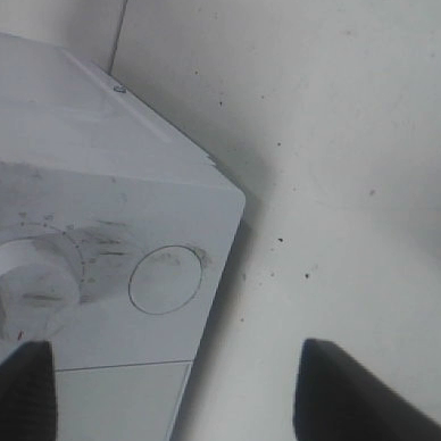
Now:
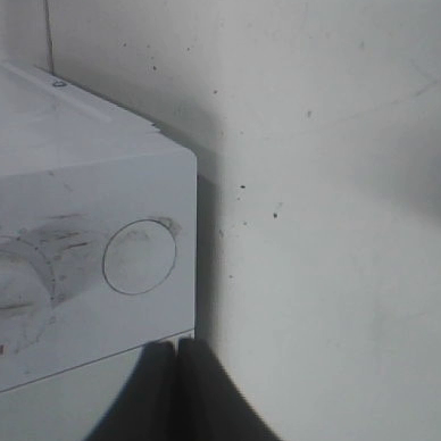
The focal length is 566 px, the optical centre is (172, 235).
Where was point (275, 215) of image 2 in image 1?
[307, 275]
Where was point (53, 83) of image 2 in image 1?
[114, 87]
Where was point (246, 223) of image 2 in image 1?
[274, 274]
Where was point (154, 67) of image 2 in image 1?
[220, 102]
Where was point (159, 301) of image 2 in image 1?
[171, 326]
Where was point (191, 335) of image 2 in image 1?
[189, 366]
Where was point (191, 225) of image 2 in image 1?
[222, 262]
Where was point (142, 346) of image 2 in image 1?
[143, 364]
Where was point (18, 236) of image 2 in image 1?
[65, 231]
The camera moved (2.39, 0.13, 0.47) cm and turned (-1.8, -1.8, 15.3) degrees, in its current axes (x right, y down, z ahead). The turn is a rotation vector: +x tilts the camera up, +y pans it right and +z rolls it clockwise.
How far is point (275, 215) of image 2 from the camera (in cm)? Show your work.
Same point in image 1: (307, 275)
Lens distortion: small
Without the rotation = (307, 275) rotated by (1.8, 1.8, -15.3) degrees = (329, 218)
Disparity in x = 329 - 275 = 54 px
Pixels from centre = 329 - 172 = 157 px
Depth = (focal length * move right - pixels from centre * move ahead) / disparity = (566 * 2.39 - 157 * 0.47) / 54 = (1352.74 - 73.79) / 54 = 1278.95 / 54 = 23.7 cm
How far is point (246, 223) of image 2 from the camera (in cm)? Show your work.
Same point in image 1: (274, 274)
Lens distortion: small
Without the rotation = (274, 274) rotated by (1.8, 1.8, -15.3) degrees = (297, 226)
Disparity in x = 297 - 246 = 51 px
Pixels from centre = 297 - 172 = 125 px
Depth = (focal length * move right - pixels from centre * move ahead) / disparity = (566 * 2.39 - 125 * 0.47) / 51 = (1352.74 - 58.75) / 51 = 1293.99 / 51 = 25.4 cm
